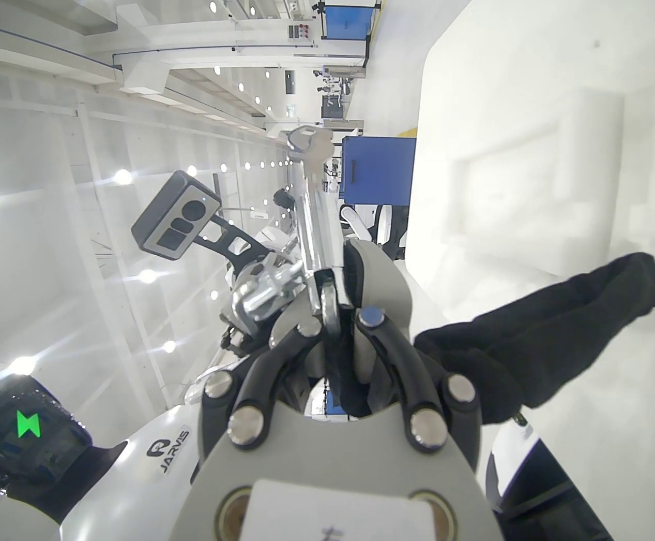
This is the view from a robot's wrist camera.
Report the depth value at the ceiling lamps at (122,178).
Roughly 3.64 m.
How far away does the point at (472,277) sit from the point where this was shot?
Roughly 0.42 m.
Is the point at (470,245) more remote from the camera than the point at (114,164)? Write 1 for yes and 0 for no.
0
